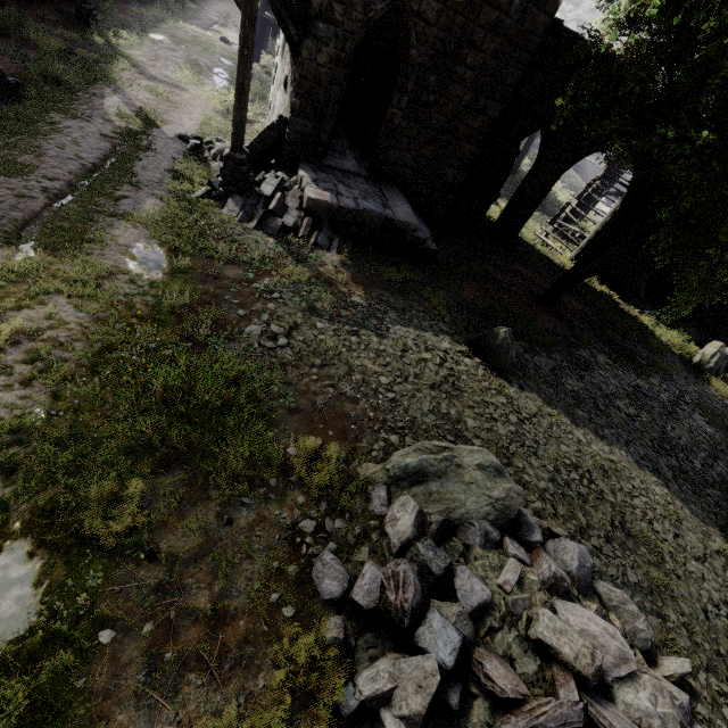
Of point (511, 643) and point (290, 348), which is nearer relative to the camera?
point (511, 643)

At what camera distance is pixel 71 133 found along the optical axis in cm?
919

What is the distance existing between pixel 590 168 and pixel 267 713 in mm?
68879

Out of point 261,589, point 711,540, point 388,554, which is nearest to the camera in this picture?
point 261,589

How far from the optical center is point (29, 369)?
4574 millimetres

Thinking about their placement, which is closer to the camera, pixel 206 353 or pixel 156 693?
pixel 156 693

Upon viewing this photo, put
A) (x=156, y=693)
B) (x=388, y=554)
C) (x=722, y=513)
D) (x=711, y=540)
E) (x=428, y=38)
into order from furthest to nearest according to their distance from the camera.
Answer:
(x=428, y=38) > (x=722, y=513) > (x=711, y=540) > (x=388, y=554) > (x=156, y=693)

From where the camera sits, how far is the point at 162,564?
368cm

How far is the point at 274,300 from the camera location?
749 centimetres

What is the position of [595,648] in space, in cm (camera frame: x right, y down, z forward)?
(240, 296, 378)

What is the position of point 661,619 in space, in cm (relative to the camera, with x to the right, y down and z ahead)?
(448, 384, 548)

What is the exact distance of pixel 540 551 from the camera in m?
4.77

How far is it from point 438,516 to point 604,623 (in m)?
2.15

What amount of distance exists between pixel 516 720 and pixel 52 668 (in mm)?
3985

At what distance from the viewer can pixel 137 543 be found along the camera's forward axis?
12.2 feet

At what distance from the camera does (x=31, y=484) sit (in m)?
3.72

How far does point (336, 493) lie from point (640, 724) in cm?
389

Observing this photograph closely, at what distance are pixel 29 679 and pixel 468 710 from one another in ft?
12.3

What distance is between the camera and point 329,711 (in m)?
3.19

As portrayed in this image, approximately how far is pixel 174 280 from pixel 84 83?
34.6 ft

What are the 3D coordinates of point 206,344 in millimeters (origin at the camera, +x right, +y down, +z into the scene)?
(-2605, -329, 6020)

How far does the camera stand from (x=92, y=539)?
3.62 m

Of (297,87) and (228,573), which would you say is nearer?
(228,573)
